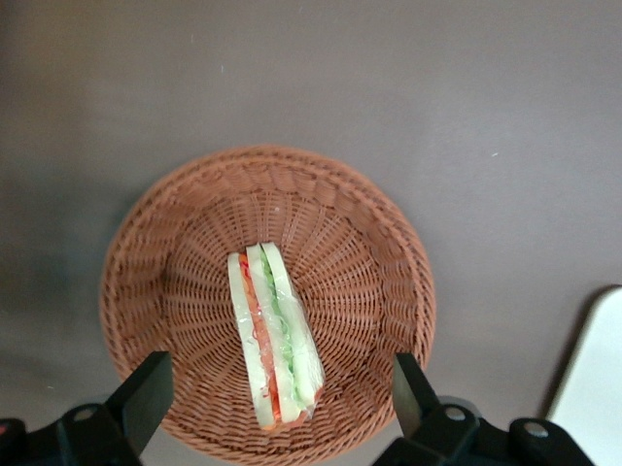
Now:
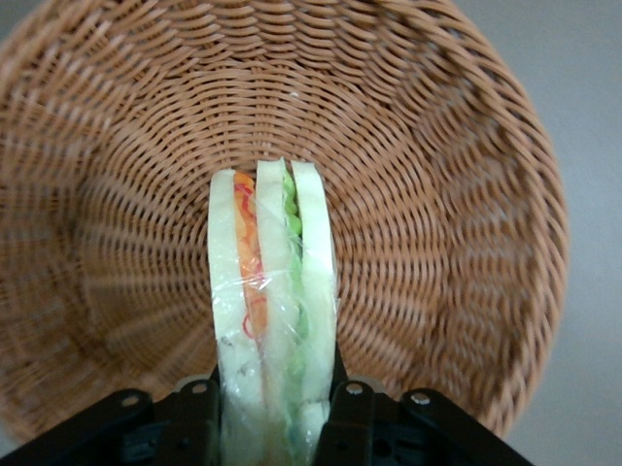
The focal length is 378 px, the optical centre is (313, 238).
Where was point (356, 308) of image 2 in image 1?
[330, 323]
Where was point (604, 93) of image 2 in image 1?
[459, 178]
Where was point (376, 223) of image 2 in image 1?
[334, 275]
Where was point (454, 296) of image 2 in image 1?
[387, 309]
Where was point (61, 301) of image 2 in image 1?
[161, 342]
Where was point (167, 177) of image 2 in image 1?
[208, 262]
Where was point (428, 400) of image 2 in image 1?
on the gripper
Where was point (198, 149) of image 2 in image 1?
[227, 245]
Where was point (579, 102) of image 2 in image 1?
[446, 184]
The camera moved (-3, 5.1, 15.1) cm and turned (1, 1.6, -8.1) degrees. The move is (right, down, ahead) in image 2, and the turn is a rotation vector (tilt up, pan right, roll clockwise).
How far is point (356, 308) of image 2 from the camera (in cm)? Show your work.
Same point in image 1: (330, 323)
Lens distortion: small
Corrected for the turn = (330, 323) rotated by (-1, -1.6, 8.1) degrees = (307, 331)
Shift in x = 307 − 356 = -49 px
Pixels from centre = 307 − 313 = -6 px
Depth = (focal length × move right − pixels from centre × move ahead) ÷ shift = (378 × (-3) − (-6) × 15.1) ÷ (-49) = (-1134 − (-90.6)) ÷ (-49) = -1043.4 ÷ (-49) = 21.3 cm
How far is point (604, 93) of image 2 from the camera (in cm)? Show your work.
Same point in image 1: (459, 178)
Lens distortion: small
Corrected for the turn = (459, 178) rotated by (-1, -1.6, 8.1) degrees = (453, 205)
Shift in x = 453 − 604 = -151 px
Pixels from centre = 453 − 313 = 140 px
Depth = (focal length × move right − pixels from centre × move ahead) ÷ shift = (378 × (-3) − 140 × 15.1) ÷ (-151) = (-1134 − 2114) ÷ (-151) = -3248 ÷ (-151) = 21.5 cm
